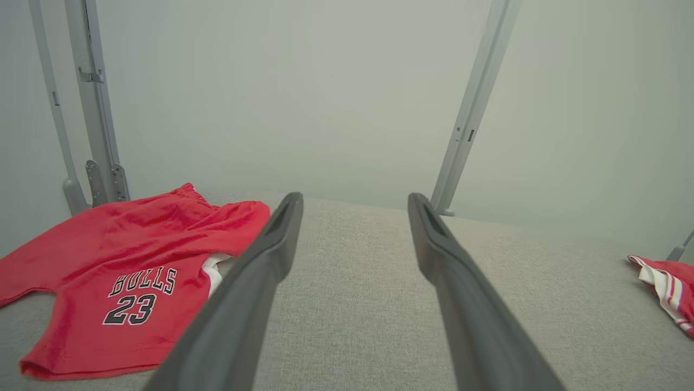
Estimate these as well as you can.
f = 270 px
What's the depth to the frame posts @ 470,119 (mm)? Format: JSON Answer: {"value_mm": 749}
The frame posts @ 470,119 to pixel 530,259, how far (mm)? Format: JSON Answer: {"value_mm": 456}
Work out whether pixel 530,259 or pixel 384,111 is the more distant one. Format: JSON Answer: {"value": "pixel 384,111"}
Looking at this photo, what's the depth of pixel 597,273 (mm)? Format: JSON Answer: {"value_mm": 418}
